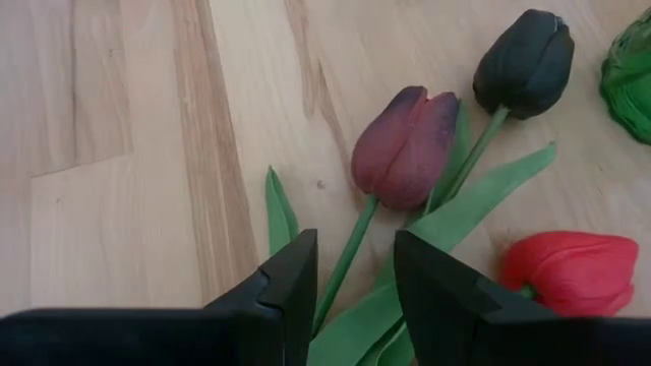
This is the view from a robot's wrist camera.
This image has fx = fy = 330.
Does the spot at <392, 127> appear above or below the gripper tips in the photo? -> above
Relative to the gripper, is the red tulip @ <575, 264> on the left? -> no
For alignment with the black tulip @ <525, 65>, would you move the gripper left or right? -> right
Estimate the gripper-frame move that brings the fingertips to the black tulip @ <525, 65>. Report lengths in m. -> right 0.063 m, then up 0.055 m, then forward 0.032 m
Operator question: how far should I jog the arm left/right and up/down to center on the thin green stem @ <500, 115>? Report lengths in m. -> right 0.058 m, then up 0.036 m
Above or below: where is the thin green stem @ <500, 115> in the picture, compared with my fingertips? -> above
